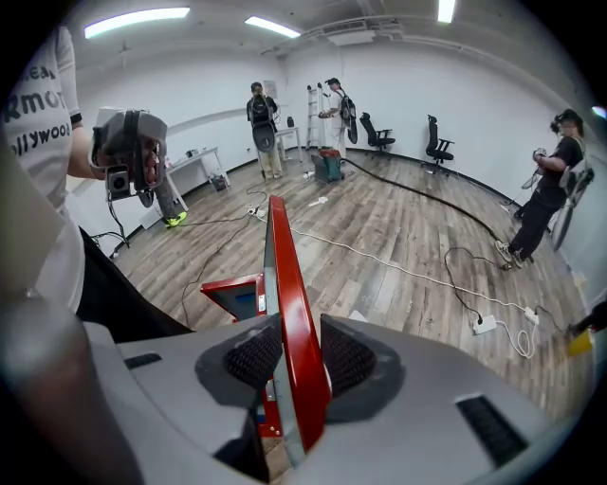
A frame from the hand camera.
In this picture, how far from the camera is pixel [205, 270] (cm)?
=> approx. 106.5 centimeters
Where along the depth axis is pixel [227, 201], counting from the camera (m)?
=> approx. 1.968 meters
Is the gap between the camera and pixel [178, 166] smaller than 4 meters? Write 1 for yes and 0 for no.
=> 1
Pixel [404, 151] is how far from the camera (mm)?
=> approx. 2686 millimeters
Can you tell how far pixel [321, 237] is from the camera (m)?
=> approx. 1.180 meters
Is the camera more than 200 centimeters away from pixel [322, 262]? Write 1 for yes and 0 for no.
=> 0
